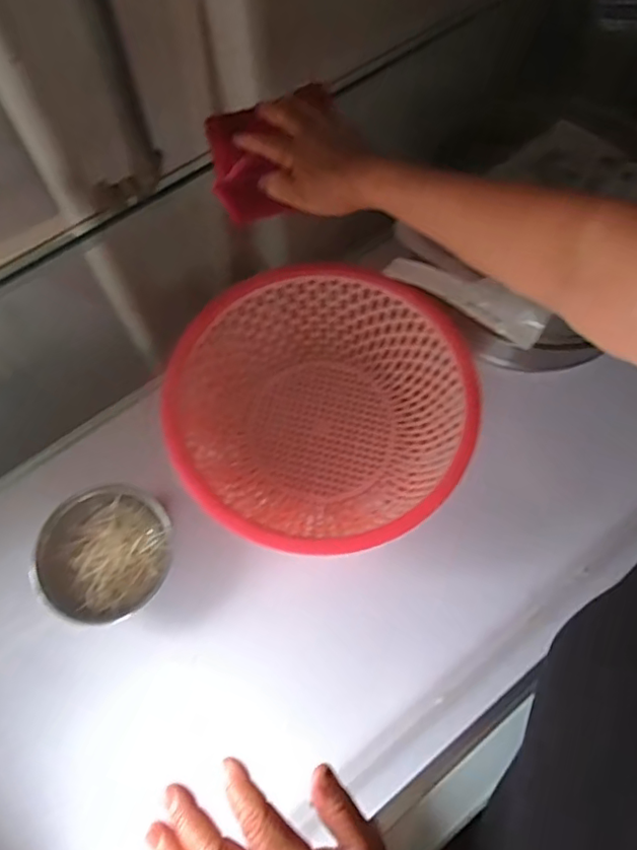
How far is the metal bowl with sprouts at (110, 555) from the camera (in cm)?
68.5
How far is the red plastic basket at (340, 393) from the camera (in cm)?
70.3
